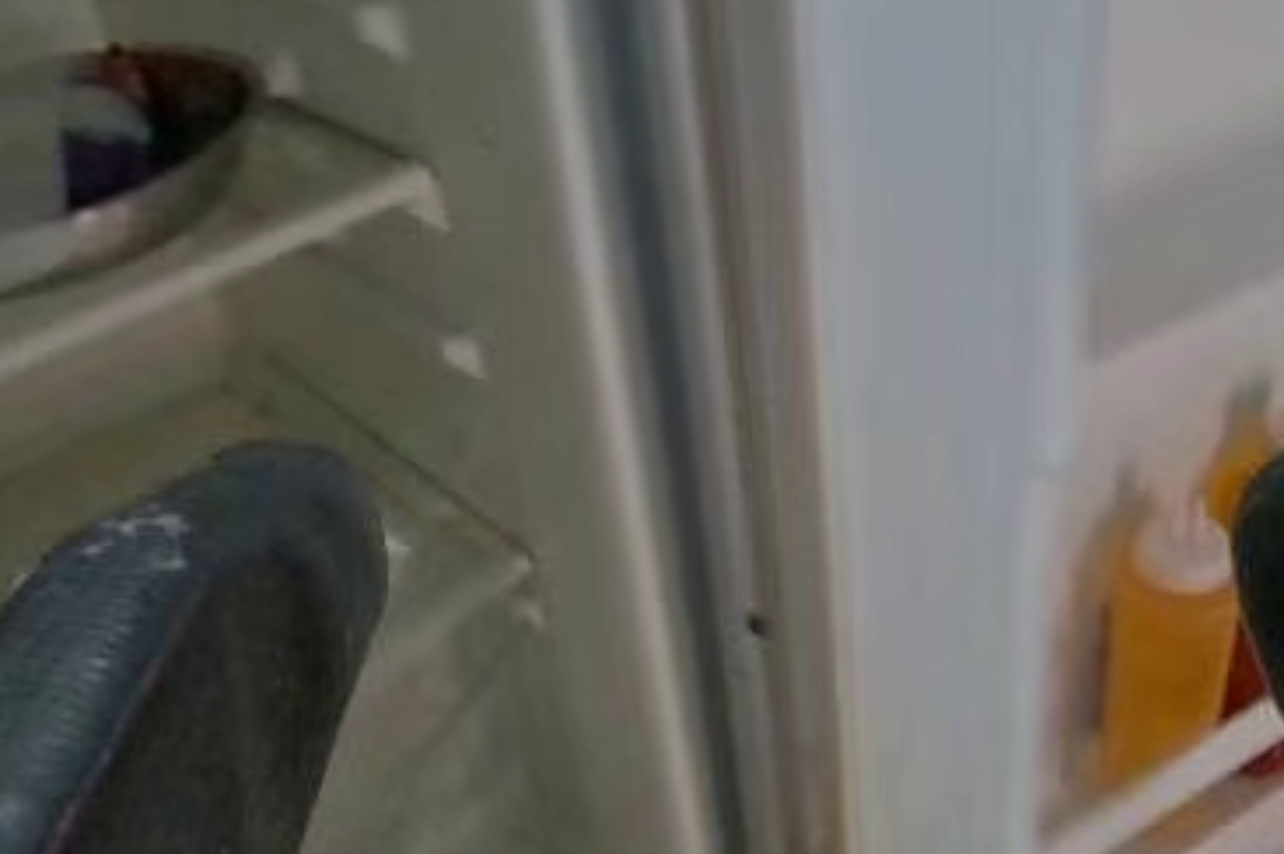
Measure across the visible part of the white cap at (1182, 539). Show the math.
Actual size ≈ 4.2 cm
Opposite edges: (1182, 495), (1182, 593)
Size in the image = 593 − 495 = 98 px
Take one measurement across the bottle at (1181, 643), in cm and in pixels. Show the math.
Actual size ≈ 4.9 cm
Opposite edges: (1111, 637), (1229, 648)
Size in the image = √((1229 − 1111)² + (648 − 637)²) = 119 px
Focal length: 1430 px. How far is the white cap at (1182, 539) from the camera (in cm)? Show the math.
Distance = focal length × actual size / size in the image = 1430 × 4.2 / 98 = 61.3 cm
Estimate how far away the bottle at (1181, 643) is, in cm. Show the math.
Distance = focal length × actual size / size in the image = 1430 × 4.9 / 119 = 58.9 cm
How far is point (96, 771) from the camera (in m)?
0.06
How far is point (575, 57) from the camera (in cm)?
39.2
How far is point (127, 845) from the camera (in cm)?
6.4
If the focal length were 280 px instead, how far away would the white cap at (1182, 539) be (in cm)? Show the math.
Distance = focal length × actual size / size in the image = 280 × 4.2 / 98 = 12.0 cm
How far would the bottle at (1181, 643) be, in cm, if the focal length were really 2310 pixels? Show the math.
Distance = focal length × actual size / size in the image = 2310 × 4.9 / 119 = 95.1 cm
